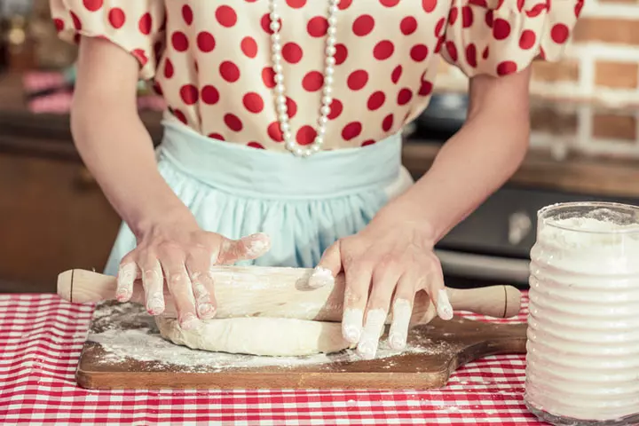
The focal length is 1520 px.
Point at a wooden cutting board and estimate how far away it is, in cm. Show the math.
Pixel: (179, 366)
Endpoints: (80, 358), (524, 351)
Apparent size = √((524 − 80)² + (358 − 351)²) = 444 px
True size ≈ 39.8 cm
Distance from the camera = focal length × true size ÷ apparent size = 1520 × 39.8 ÷ 444 = 136.3 cm
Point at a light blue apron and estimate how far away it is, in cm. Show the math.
Pixel: (275, 193)
Endpoints: (121, 227), (411, 182)
Apparent size = √((411 − 121)² + (227 − 182)²) = 293 px
True size ≈ 31.2 cm
Distance from the camera = focal length × true size ÷ apparent size = 1520 × 31.2 ÷ 293 = 161.9 cm
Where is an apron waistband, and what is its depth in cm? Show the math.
Pixel: (280, 167)
Endpoints: (160, 156), (399, 174)
Apparent size = √((399 − 160)² + (174 − 156)²) = 240 px
True size ≈ 25.4 cm
Distance from the camera = focal length × true size ÷ apparent size = 1520 × 25.4 ÷ 240 = 160.9 cm
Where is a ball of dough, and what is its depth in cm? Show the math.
Pixel: (256, 335)
Endpoints: (161, 332), (351, 344)
Apparent size = √((351 − 161)² + (344 − 332)²) = 190 px
True size ≈ 17.4 cm
Distance from the camera = focal length × true size ÷ apparent size = 1520 × 17.4 ÷ 190 = 139.2 cm
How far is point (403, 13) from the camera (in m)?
1.554
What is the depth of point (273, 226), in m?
1.596
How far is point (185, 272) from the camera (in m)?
1.375
